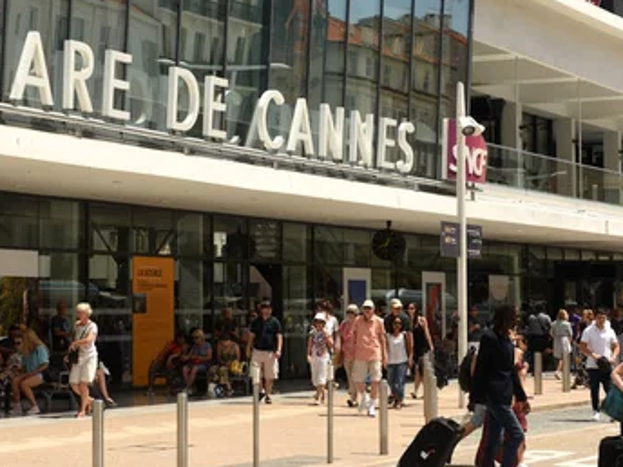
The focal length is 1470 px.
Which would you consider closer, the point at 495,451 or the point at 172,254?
the point at 495,451

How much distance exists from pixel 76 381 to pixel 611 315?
1882 centimetres

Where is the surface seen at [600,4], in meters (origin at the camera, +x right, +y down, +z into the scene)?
(11.18, -8.87, 57.04)

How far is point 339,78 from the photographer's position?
2736cm

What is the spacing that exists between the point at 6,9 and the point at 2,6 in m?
0.07

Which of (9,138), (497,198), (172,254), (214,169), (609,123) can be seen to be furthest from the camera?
(609,123)

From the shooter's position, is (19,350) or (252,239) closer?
(19,350)

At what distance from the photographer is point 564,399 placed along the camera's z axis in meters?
26.9

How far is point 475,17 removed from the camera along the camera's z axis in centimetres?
3354

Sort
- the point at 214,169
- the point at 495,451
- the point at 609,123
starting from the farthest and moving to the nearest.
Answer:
the point at 609,123 > the point at 214,169 > the point at 495,451

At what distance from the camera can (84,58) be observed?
2121 cm

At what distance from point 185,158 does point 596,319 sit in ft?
23.9

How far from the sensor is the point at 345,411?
23783 mm

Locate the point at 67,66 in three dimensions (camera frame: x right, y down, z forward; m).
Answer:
(-3.48, -2.39, 20.85)

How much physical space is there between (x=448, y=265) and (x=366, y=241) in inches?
163

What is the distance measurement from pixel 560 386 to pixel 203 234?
8.63 meters

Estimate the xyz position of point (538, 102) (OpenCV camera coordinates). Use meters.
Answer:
(6.53, -3.78, 42.37)

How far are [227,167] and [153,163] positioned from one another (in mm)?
2050

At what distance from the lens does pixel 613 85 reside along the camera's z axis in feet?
133

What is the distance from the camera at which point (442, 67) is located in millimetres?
31406

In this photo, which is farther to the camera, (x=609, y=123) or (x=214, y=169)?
(x=609, y=123)

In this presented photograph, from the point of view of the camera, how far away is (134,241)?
26.6 meters

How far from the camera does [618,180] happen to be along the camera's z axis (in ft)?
135
